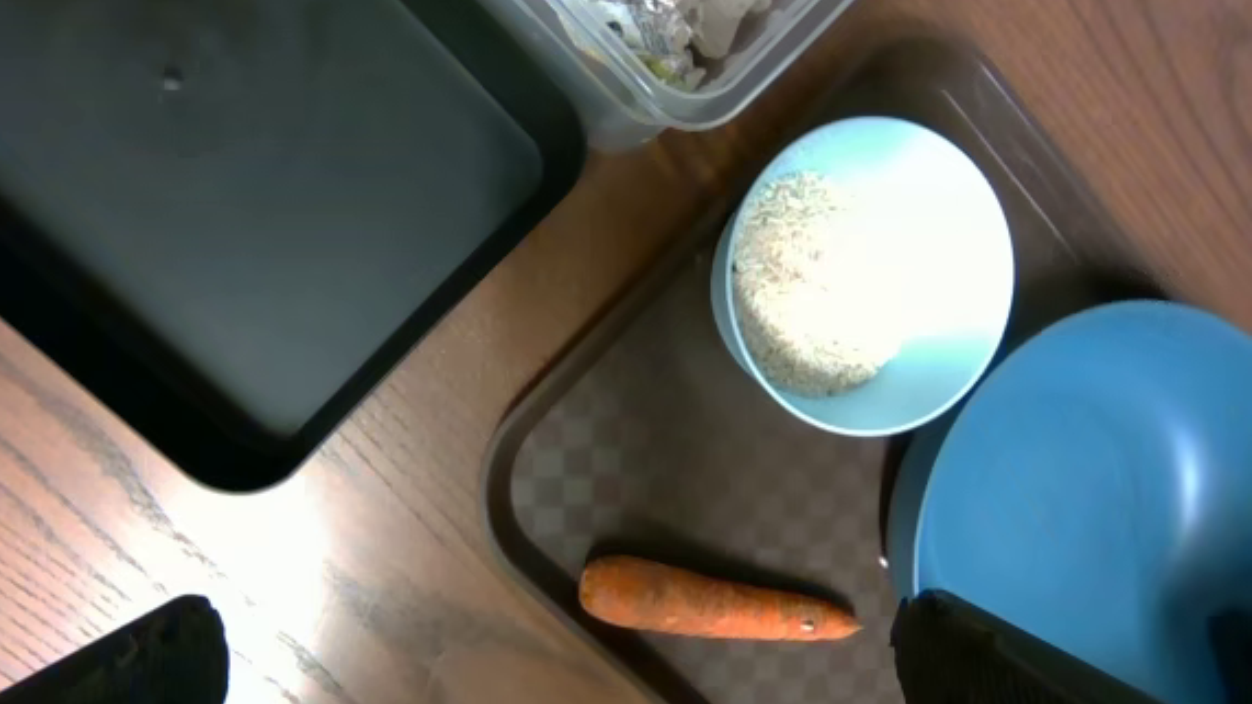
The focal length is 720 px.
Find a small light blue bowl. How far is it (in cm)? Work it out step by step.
Position in the image: (917, 189)
Endpoints: (765, 172), (974, 381)
Size in the image = √((974 − 765)² + (381 − 172)²) = 296 px
Real size ≈ 11.9 cm
Depth = focal length × real size / size in the image = 720 × 11.9 / 296 = 28.9 cm
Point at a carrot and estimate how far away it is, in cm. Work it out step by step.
Position in the image: (641, 595)
Endpoints: (712, 637), (724, 582)
Size in the image = √((724 − 712)² + (637 − 582)²) = 56 px
Real size ≈ 2.3 cm
Depth = focal length × real size / size in the image = 720 × 2.3 / 56 = 29.6 cm
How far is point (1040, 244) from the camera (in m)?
0.33
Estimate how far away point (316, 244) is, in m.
0.28
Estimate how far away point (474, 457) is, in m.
0.30
